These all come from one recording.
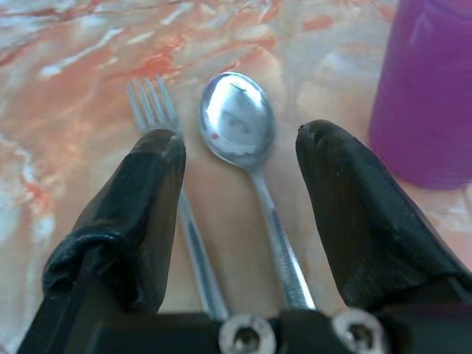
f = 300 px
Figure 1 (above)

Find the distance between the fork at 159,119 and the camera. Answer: ~17.5 centimetres
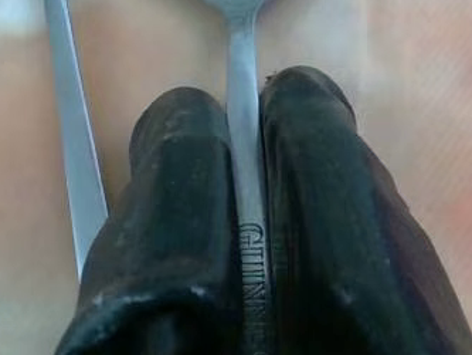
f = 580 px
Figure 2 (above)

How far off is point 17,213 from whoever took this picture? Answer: ~10.2 centimetres
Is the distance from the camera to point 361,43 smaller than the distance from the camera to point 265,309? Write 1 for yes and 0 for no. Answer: 0
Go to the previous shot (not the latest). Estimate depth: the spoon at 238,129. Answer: ~15.1 centimetres
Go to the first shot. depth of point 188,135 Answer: ~16.2 centimetres
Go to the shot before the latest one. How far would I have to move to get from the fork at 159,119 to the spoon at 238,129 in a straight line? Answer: ~5.4 centimetres
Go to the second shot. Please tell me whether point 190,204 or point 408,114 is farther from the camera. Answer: Point 408,114
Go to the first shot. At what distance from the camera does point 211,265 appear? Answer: ~11.9 centimetres
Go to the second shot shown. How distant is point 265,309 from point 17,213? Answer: ~5.2 centimetres
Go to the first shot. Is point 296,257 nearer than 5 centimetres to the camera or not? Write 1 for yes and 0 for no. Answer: 0
